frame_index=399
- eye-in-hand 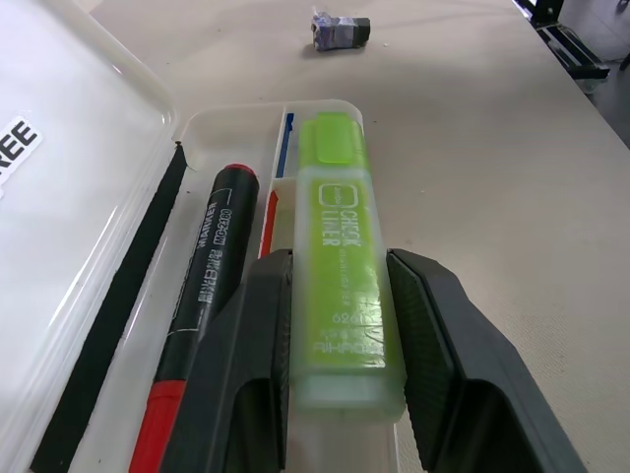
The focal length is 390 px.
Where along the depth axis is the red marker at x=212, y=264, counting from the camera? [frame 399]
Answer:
133 mm
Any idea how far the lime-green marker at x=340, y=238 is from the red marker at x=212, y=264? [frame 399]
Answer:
57 mm
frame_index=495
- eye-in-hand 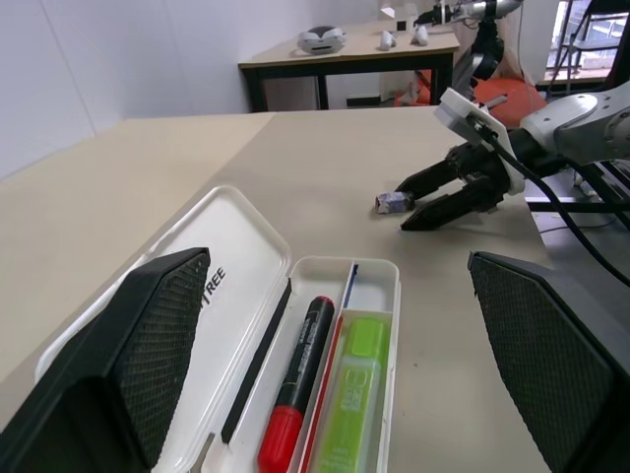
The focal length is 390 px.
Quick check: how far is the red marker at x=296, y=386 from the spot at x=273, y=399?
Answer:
18 mm
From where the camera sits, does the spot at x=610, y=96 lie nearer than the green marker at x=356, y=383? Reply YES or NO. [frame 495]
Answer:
NO
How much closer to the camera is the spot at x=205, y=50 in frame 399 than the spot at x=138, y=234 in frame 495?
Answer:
128 mm
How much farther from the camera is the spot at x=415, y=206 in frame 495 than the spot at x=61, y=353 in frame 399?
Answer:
303 mm
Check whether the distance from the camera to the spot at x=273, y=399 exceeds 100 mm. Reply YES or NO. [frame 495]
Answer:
YES
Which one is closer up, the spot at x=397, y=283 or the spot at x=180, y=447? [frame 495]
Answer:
the spot at x=180, y=447
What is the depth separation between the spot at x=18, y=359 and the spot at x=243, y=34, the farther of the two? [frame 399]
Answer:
207 mm
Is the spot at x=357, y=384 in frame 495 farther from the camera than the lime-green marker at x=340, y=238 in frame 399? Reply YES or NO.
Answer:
YES
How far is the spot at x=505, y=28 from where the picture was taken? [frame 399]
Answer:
282 mm
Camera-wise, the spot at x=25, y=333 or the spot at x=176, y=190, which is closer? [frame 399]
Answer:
the spot at x=25, y=333
